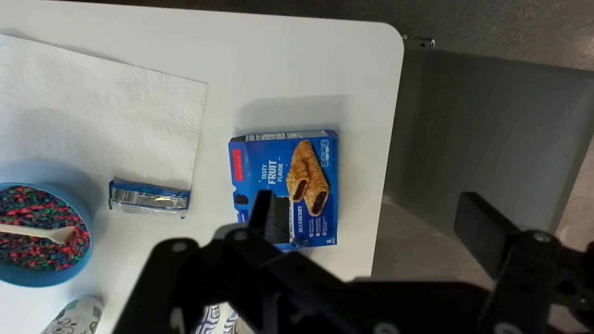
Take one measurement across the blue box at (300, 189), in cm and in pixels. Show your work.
Physical span ≈ 16.9 cm
Edges: (233, 194), (338, 187)
Span in pixels = sqrt((338 - 233)^2 + (194 - 187)^2) = 105 px
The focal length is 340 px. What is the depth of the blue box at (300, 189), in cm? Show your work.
Depth = focal length * physical span / span in pixels = 340 * 16.9 / 105 = 54.7 cm
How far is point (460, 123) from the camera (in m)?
0.741
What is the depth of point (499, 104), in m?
0.657
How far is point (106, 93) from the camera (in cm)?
49.7
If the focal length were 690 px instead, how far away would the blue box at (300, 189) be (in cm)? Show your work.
Depth = focal length * physical span / span in pixels = 690 * 16.9 / 105 = 111.1 cm
